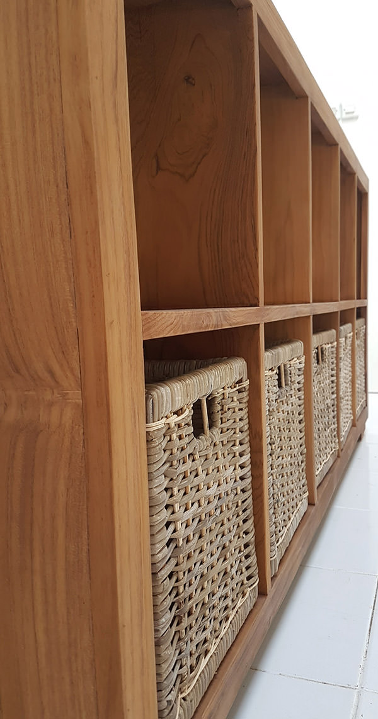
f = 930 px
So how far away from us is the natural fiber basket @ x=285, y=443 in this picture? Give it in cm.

~134.3 cm

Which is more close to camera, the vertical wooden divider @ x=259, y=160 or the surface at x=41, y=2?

the surface at x=41, y=2

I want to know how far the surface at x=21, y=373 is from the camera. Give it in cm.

~84.8 cm

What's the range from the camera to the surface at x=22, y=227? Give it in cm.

~83.2 cm

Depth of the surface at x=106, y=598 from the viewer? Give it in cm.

~84.1 cm

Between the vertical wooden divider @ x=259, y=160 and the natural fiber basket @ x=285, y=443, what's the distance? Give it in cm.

~41.1 cm

